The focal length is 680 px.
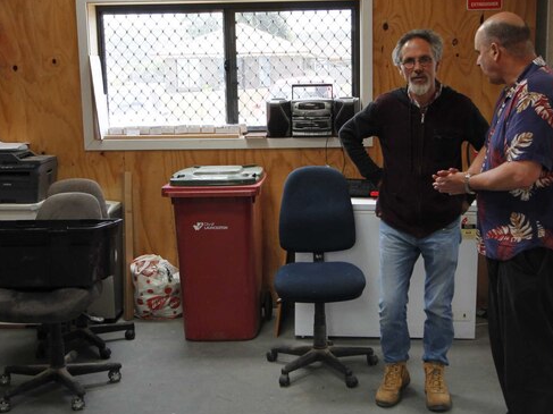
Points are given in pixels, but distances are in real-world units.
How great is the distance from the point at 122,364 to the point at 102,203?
2.81 feet

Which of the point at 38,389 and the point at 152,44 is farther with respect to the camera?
the point at 152,44

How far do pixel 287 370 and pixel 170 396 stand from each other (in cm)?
54

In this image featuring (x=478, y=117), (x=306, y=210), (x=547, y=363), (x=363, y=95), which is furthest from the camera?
(x=363, y=95)

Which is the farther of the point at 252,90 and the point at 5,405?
the point at 252,90

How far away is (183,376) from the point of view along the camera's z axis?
3.31 m

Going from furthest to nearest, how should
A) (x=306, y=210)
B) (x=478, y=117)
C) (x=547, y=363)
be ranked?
(x=306, y=210) → (x=478, y=117) → (x=547, y=363)

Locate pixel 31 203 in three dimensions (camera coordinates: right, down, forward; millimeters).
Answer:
(-1398, -21, 3902)

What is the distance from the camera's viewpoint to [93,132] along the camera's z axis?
4.17 metres

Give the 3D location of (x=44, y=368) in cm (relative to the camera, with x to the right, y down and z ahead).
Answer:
(-107, 75, 318)

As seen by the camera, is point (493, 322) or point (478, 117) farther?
point (478, 117)

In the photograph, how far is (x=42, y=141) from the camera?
4.23m

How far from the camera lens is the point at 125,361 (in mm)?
3500

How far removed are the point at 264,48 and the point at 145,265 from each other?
1513mm

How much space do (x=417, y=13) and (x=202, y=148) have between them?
4.96 ft

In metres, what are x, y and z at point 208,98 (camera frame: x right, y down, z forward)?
(-0.43, -0.69, 4.27)

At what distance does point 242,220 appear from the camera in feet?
11.9

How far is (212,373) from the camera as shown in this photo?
3325 millimetres

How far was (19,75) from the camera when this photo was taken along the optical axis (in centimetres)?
418

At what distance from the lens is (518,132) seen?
6.90ft

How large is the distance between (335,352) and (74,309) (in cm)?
125

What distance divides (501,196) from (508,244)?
157 mm

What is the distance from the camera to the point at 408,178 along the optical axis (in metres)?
2.84
